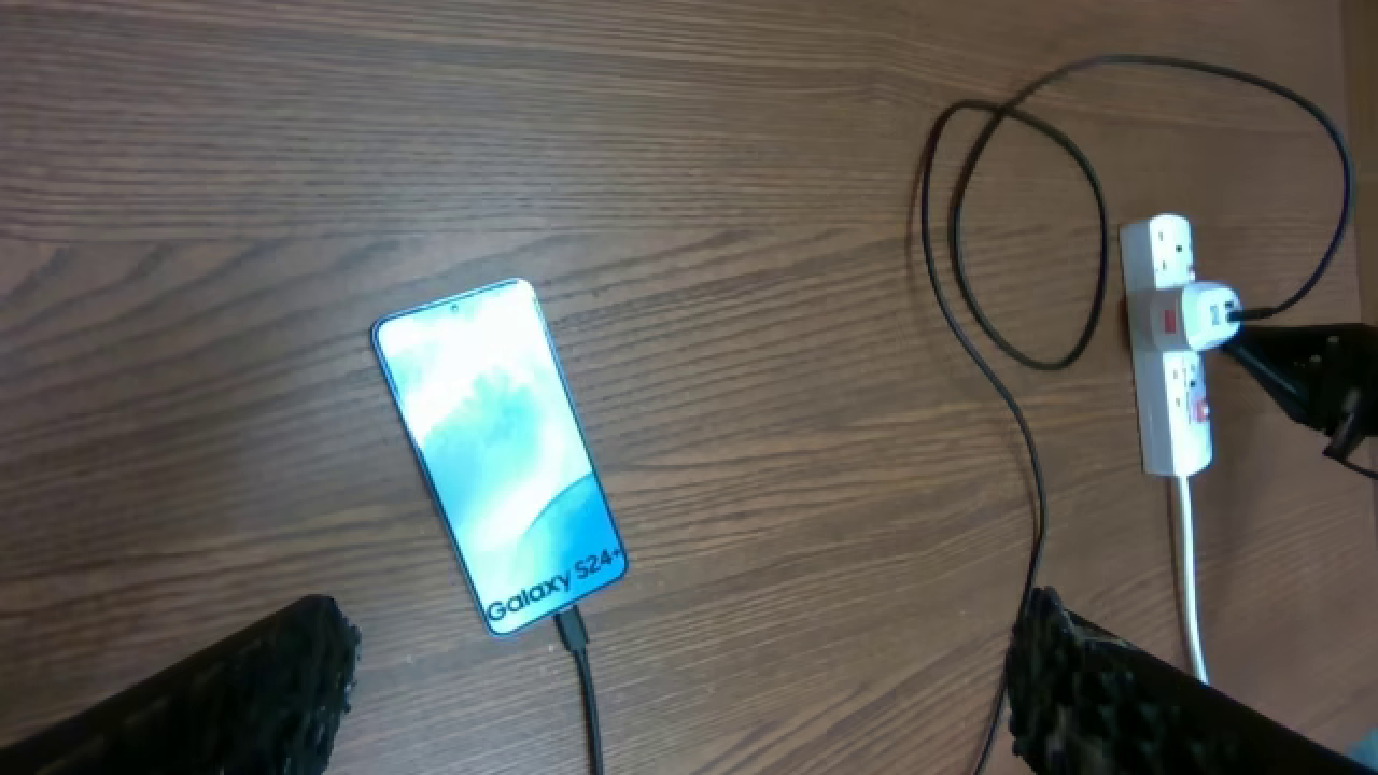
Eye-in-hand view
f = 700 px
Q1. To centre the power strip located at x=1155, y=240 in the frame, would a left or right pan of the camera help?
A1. right

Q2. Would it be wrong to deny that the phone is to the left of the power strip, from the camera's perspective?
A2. yes

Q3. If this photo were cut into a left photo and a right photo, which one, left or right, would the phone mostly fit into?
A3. left

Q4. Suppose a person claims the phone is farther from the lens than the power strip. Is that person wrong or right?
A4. wrong

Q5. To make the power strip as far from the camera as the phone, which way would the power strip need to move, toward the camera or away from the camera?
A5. toward the camera

